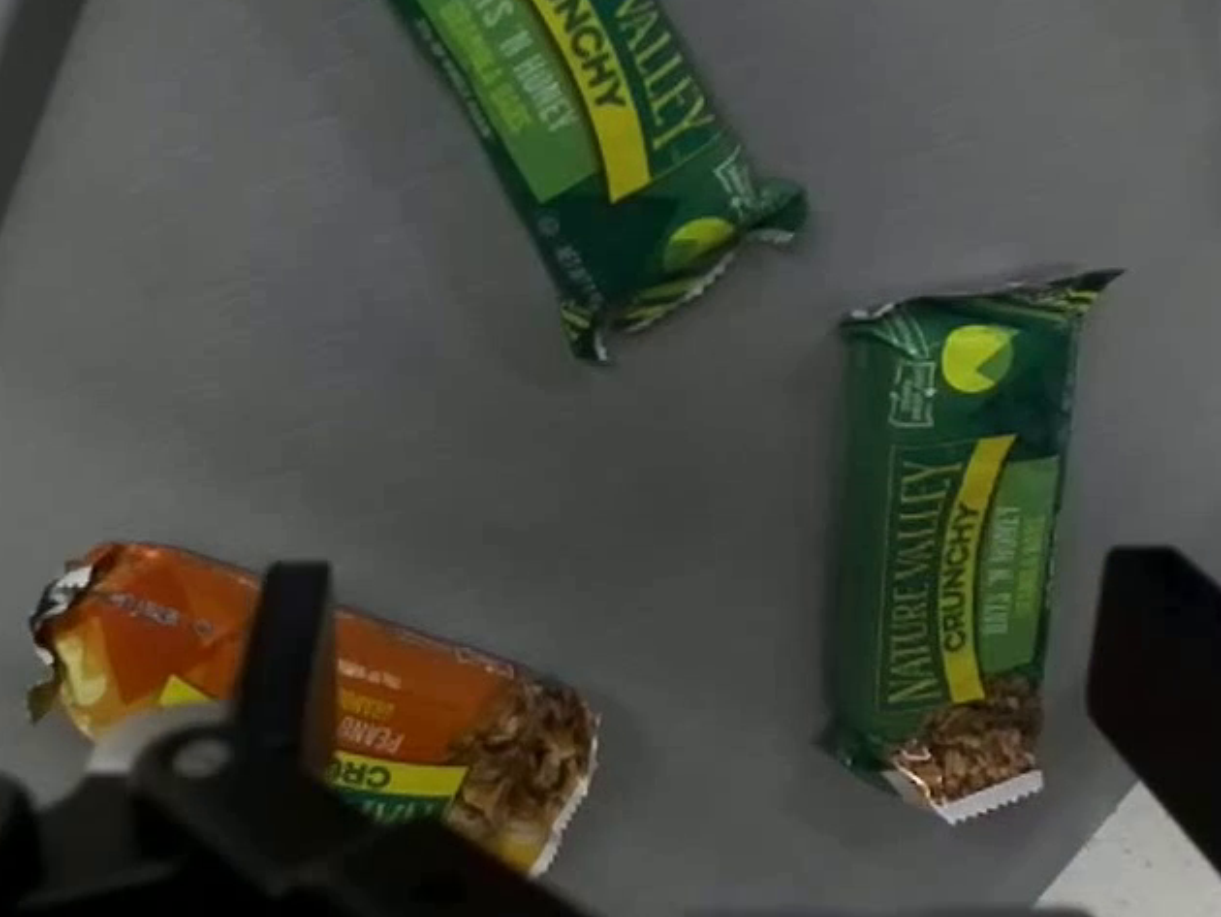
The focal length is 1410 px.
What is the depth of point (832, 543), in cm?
31.5
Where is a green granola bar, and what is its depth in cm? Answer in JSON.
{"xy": [956, 357], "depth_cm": 27.3}
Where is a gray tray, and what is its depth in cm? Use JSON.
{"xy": [198, 324], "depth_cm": 27.7}
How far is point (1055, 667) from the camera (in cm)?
33.7
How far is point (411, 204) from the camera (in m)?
0.270
